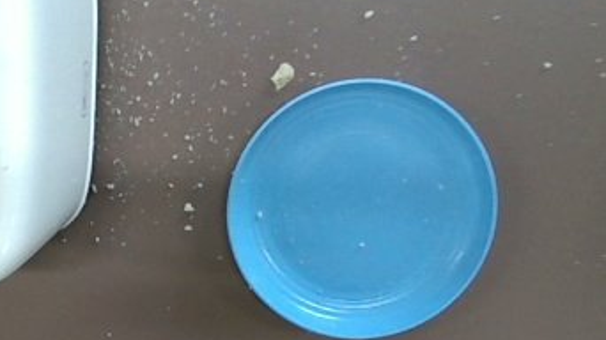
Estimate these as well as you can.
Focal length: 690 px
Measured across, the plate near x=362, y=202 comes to 7.7 inches.
